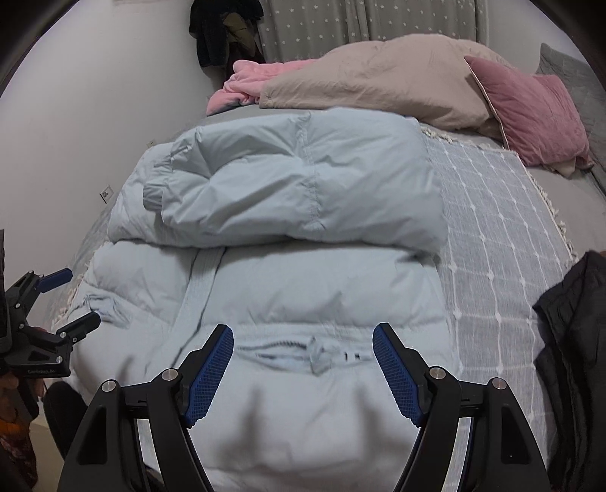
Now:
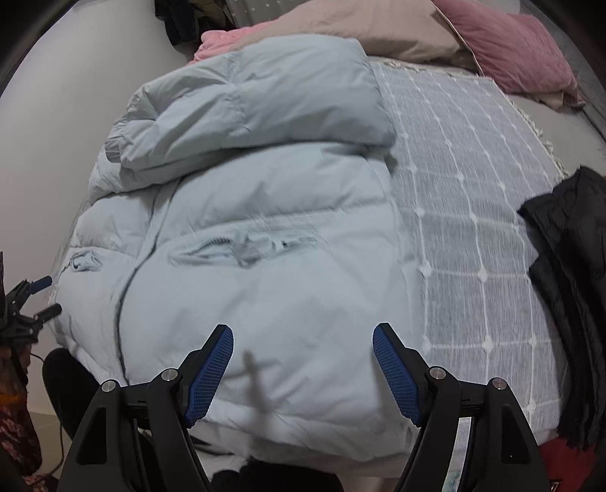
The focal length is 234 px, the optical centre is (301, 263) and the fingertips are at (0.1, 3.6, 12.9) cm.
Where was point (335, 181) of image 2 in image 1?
[406, 300]
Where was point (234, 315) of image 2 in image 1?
[316, 421]
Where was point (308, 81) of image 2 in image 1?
[389, 183]
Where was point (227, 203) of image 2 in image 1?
[299, 306]
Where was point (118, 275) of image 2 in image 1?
[150, 342]
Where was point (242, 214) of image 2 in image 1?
[313, 319]
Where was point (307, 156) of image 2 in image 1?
[382, 269]
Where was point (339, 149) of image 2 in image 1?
[404, 257]
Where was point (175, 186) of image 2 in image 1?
[220, 256]
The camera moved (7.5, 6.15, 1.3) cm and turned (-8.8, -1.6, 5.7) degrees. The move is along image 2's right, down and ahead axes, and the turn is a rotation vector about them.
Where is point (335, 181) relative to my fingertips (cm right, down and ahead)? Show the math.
Match in image 1: (406, 300)
Lens distortion: too large to triangulate
Depth by eye ≈ 18.4 cm
Right of the camera ≈ 2.7 cm
Down from the camera ≈ -6.8 cm
From the fingertips = (right, down, depth) − fingertips = (2.7, -6.8, 18.4) − (0.1, 3.6, 12.9) = (2.6, -10.4, 5.5) cm
If I closed now, would that point be between the fingertips? no
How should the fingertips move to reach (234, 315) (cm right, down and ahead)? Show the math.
Match in image 1: (316, 421)
Lens distortion: too large to triangulate
Depth by eye ≈ 15.4 cm
Right of the camera ≈ -4.6 cm
Down from the camera ≈ 3.5 cm
From the fingertips = (right, down, depth) − fingertips = (-4.6, 3.5, 15.4) − (0.1, 3.6, 12.9) = (-4.7, -0.1, 2.5) cm
If I closed now, would that point be between the fingertips? no
